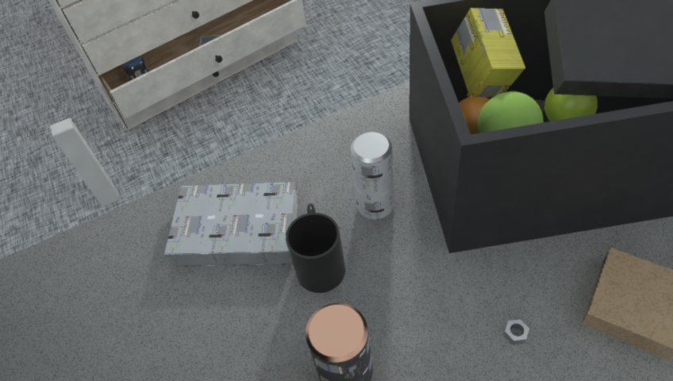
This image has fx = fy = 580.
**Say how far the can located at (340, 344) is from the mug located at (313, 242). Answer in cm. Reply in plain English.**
The distance of the can located at (340, 344) from the mug located at (313, 242) is about 21.4 cm.

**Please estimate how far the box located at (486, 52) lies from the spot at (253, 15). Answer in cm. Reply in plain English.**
A straight line from the box located at (486, 52) to the spot at (253, 15) would be 188.7 cm long.

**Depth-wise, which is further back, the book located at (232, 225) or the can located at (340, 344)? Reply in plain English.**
Between the book located at (232, 225) and the can located at (340, 344), the greater distance from the camera belongs to the book.

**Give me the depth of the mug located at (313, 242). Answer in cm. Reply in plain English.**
In camera coordinates, the mug located at (313, 242) has a depth of 78.7 cm.

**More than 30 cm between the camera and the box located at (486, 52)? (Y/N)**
Y

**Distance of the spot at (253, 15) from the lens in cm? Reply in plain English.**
The camera is separated from the spot at (253, 15) by 242.1 cm.

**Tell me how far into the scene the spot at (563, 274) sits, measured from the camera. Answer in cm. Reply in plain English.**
From where the picture was taken, the spot at (563, 274) is about 75.0 cm away.

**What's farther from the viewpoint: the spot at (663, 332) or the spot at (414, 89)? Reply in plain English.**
Between the spot at (663, 332) and the spot at (414, 89), the greater distance from the camera belongs to the spot at (414, 89).

